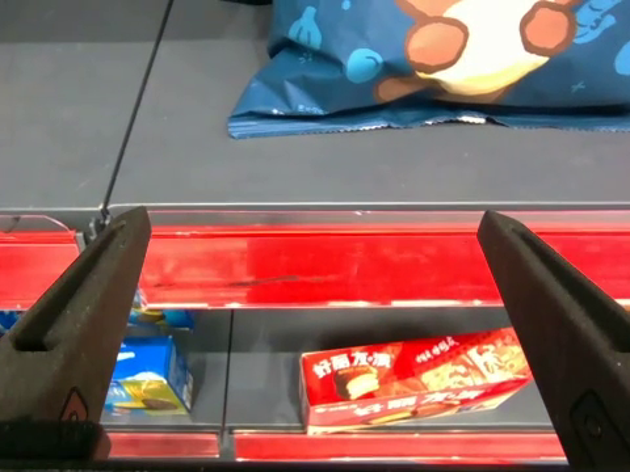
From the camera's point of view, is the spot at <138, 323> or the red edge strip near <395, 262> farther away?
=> The spot at <138, 323>.
